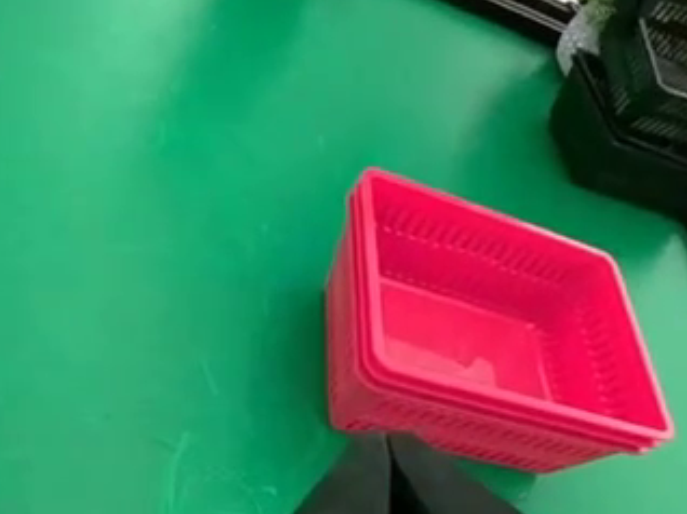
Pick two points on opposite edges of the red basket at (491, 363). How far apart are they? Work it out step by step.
True size ≈ 12.0 cm
Edge pixels: (479, 457), (530, 225)
Apparent size = √((530 − 479)² + (457 − 225)²) = 238 px
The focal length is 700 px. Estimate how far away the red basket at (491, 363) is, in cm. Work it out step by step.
Depth = focal length × true size ÷ apparent size = 700 × 12.0 ÷ 238 = 35.3 cm
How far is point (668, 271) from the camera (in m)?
0.538
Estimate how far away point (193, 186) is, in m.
0.369
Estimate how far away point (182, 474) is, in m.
0.277
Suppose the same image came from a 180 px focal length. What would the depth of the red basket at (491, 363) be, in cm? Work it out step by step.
Depth = focal length × true size ÷ apparent size = 180 × 12.0 ÷ 238 = 9.1 cm
